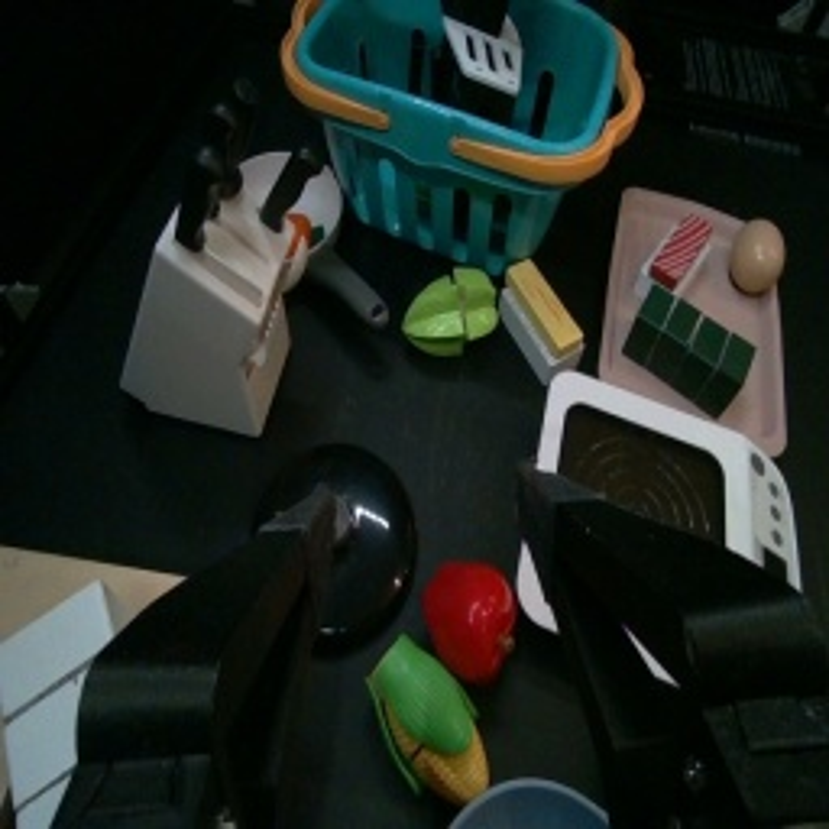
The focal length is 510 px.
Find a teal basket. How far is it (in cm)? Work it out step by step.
Location: (458, 186)
Opposite edges: (328, 137), (623, 137)
Apparent size = 623 - 328 = 295 px
True size ≈ 22.4 cm
Distance from the camera = focal length · true size / apparent size = 510 · 22.4 / 295 = 38.7 cm
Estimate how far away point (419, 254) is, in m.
0.46
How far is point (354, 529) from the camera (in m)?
0.34
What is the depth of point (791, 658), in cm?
7.1
